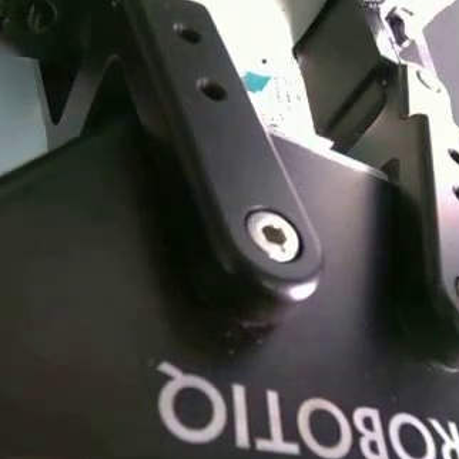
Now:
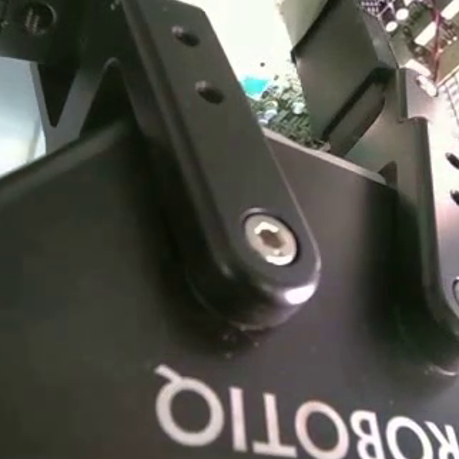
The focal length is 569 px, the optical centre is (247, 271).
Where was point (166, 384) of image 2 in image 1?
moved
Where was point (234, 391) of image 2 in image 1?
moved
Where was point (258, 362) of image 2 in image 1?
moved
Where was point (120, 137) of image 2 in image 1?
on the gripper
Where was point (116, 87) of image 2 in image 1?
on the gripper
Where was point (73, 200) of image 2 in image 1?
on the gripper
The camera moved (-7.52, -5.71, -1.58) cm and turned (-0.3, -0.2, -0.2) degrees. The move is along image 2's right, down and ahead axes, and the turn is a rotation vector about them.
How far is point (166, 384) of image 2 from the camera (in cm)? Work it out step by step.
In image 1: it moved, so can't triangulate
Depth by eye ≈ 6.7 cm
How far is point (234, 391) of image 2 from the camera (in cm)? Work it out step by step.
In image 1: it moved, so can't triangulate
Depth by eye ≈ 7.0 cm
